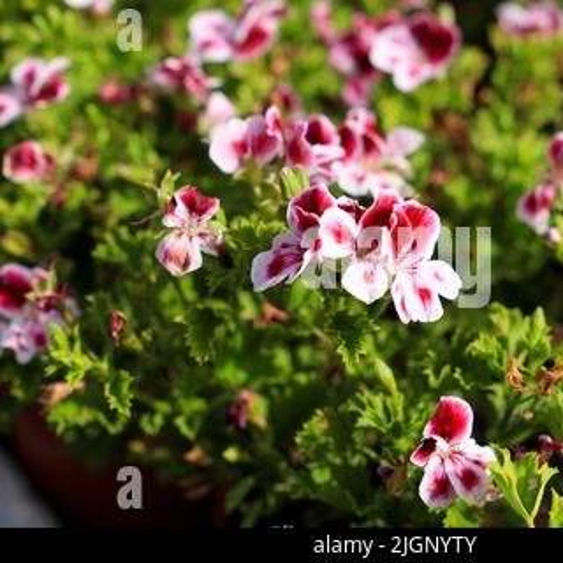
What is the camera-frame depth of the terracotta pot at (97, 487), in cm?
75.9
